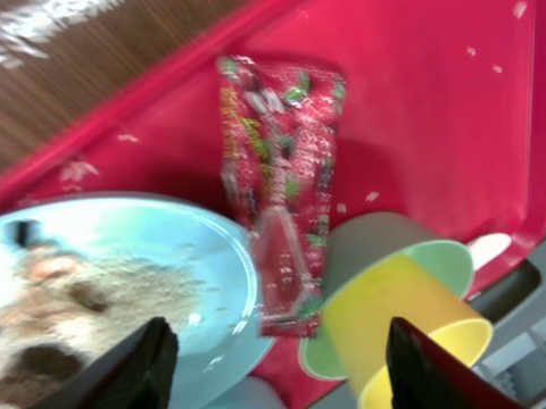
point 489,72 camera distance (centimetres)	20.0
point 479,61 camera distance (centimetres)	19.4
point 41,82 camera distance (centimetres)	13.2
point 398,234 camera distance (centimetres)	19.4
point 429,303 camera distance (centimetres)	16.8
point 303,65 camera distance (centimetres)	16.0
